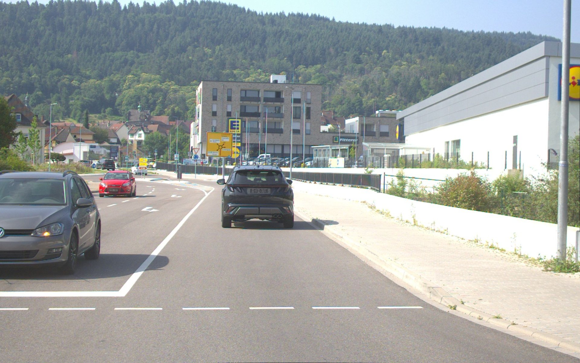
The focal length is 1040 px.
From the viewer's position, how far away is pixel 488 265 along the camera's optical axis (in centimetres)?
1535

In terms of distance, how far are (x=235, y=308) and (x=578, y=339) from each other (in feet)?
12.2

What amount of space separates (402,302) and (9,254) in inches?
220

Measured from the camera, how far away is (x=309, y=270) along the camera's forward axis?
50.8 feet

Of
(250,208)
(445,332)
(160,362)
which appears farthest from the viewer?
(250,208)

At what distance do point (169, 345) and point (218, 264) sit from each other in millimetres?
7457

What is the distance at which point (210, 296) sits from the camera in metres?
12.1

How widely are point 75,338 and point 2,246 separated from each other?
5167 mm

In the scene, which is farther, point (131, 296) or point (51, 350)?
point (131, 296)

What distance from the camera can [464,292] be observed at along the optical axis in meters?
12.1

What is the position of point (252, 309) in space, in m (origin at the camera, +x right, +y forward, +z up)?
(-0.38, 11.03, -1.40)

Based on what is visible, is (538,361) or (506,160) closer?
(538,361)

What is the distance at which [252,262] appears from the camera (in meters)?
16.8

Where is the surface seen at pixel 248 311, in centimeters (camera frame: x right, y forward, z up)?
(-43, 1110, -142)

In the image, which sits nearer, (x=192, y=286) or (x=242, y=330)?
(x=242, y=330)

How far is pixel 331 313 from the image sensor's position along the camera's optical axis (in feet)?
35.6

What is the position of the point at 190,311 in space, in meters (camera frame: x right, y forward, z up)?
(-1.04, 10.98, -1.40)

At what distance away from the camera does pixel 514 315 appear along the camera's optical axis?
1062 centimetres

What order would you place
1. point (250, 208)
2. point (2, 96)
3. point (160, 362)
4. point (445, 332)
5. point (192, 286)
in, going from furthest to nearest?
1. point (2, 96)
2. point (250, 208)
3. point (192, 286)
4. point (445, 332)
5. point (160, 362)

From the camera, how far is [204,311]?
36.3 ft

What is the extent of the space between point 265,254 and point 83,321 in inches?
331

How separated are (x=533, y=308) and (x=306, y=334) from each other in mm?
3037

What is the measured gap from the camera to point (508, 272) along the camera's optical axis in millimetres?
14338
